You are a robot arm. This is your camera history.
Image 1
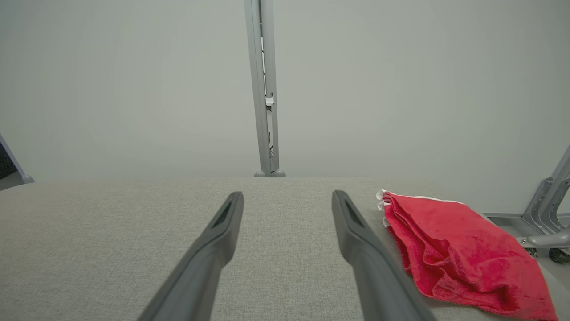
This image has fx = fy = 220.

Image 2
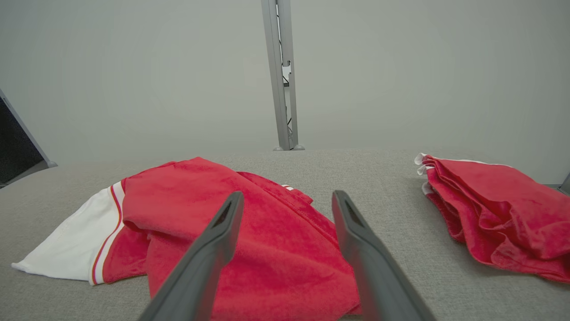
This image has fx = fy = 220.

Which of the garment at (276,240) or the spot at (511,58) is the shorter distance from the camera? The garment at (276,240)
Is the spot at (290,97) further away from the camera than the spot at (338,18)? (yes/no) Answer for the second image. Yes
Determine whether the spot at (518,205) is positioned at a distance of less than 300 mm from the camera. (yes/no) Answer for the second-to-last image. No
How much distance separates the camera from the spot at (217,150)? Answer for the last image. 791 mm
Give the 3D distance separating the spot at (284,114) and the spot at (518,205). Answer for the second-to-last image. 926 mm
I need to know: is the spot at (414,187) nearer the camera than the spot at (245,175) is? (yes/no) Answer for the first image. Yes
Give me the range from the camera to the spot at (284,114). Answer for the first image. 703 mm
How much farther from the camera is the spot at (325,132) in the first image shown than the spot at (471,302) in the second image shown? 539 mm
